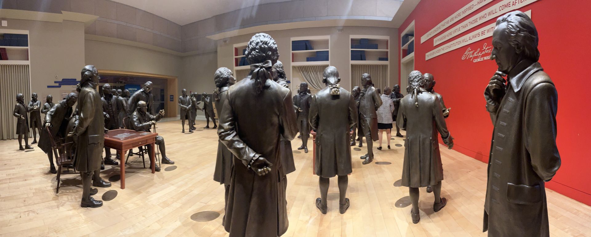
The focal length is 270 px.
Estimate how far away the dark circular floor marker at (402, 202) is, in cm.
324.2
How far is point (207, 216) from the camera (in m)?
3.035
